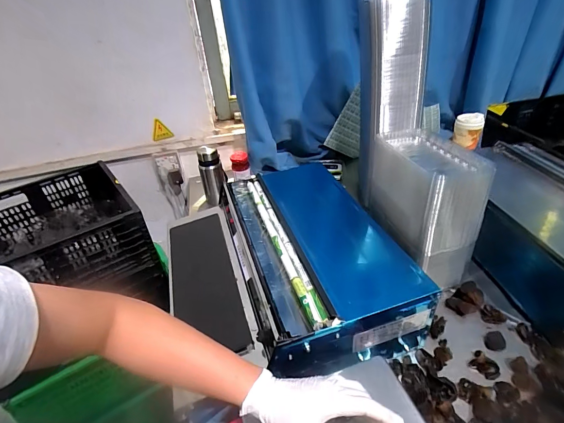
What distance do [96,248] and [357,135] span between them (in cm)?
93.3

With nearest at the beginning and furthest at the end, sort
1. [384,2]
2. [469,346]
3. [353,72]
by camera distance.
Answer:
[469,346]
[384,2]
[353,72]

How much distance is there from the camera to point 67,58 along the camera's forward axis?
4.229 ft

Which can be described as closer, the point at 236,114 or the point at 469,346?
the point at 469,346

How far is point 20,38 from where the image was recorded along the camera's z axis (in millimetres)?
1259

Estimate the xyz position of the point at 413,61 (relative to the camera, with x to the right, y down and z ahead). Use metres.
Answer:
(0.305, -0.348, 0.754)

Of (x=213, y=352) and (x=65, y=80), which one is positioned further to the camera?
(x=65, y=80)

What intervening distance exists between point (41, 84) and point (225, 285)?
3.744 feet

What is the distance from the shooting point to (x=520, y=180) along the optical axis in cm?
76.6

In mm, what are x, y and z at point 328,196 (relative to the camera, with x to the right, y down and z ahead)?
(113, -35, 784)

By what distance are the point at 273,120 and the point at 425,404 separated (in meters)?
0.914

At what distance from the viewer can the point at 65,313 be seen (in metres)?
0.316

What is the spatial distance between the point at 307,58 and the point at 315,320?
882mm

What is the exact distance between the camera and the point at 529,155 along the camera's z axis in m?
0.828

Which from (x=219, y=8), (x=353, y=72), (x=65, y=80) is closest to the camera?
(x=219, y=8)

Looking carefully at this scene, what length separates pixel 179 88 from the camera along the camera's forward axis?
1205 mm

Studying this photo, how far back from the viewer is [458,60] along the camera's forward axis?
1424 mm

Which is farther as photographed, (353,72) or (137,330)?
(353,72)

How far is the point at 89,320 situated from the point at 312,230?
0.566 meters

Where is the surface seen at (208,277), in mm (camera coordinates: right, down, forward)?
(-256, 229, 1131)

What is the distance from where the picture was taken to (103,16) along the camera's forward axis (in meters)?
1.149

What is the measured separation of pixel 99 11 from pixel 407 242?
127.0cm

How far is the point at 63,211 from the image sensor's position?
1.078 m
